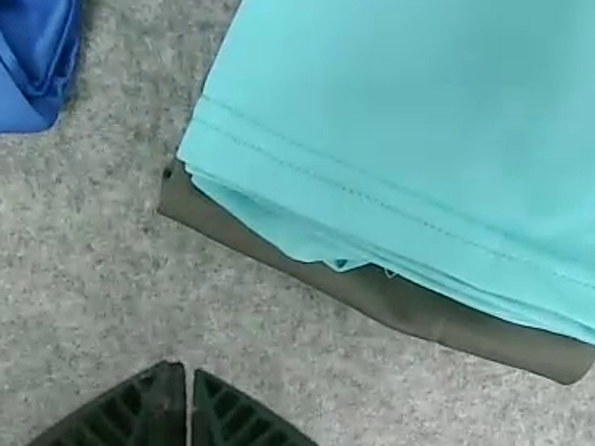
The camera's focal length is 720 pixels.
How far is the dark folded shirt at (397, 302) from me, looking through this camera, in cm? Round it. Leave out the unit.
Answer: 24
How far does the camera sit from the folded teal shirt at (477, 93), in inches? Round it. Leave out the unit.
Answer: 8
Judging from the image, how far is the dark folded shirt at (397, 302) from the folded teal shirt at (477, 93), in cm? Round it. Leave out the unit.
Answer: 7
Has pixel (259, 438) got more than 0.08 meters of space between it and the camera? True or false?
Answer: true
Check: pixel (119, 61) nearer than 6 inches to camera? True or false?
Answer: false
